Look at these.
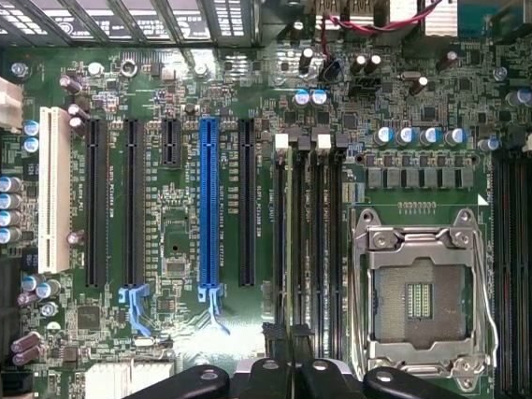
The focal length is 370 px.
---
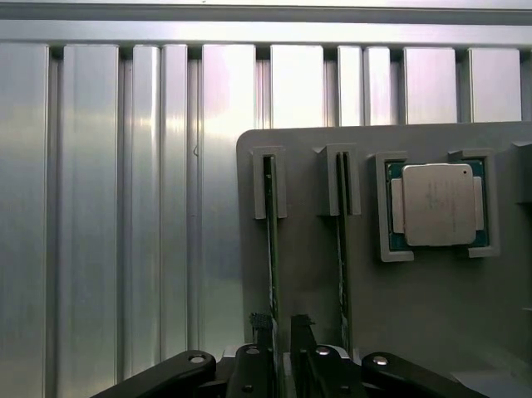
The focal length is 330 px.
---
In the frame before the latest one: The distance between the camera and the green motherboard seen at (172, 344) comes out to 20.2 centimetres.
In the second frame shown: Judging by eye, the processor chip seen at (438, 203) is 16.9 centimetres from the camera.
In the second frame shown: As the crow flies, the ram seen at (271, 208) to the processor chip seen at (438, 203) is 8.7 centimetres.
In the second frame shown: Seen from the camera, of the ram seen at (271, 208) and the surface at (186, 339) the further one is the surface at (186, 339).
